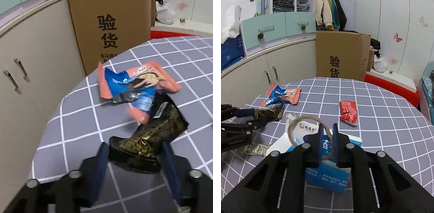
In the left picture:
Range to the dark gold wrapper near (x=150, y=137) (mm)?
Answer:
104 millimetres
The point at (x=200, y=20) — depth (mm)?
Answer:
1076 millimetres
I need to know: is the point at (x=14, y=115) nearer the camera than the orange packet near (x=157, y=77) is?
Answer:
No
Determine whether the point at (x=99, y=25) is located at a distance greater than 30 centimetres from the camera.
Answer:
Yes
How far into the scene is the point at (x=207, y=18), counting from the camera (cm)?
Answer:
102.4 centimetres
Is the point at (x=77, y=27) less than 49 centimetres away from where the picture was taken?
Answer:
No
